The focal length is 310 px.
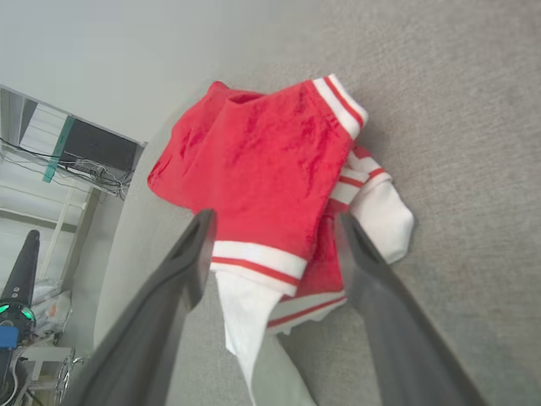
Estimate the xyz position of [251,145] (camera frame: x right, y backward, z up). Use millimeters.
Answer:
(-11, -175, 33)

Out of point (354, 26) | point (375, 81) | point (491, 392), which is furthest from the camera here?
point (354, 26)

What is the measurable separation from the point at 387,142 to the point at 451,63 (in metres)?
0.053

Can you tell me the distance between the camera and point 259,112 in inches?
7.09

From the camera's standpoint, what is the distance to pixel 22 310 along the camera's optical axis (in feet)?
1.083

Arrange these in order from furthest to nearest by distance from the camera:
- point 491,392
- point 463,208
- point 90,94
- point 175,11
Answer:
1. point 90,94
2. point 175,11
3. point 463,208
4. point 491,392

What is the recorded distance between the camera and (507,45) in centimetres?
14.0

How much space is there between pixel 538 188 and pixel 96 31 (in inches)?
41.07

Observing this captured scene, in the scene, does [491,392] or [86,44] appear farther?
[86,44]

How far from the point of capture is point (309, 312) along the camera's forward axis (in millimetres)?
153

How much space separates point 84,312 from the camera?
2294 millimetres

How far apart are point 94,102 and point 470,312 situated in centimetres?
134.0

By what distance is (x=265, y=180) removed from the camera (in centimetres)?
16.4

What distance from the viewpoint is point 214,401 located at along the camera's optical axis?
0.790 feet

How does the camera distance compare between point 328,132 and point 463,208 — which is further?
point 328,132

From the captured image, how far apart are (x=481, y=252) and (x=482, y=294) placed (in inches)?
0.70

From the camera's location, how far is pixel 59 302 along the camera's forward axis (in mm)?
2536

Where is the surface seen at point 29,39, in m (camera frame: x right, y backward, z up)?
(-0.716, -0.891, 0.486)

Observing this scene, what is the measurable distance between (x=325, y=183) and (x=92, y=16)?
0.947 m

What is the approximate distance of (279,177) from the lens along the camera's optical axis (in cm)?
16.1

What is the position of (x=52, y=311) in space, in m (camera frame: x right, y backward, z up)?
(-1.783, -2.477, -0.890)

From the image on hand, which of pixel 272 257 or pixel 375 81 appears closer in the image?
pixel 272 257

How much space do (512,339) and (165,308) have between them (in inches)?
5.12
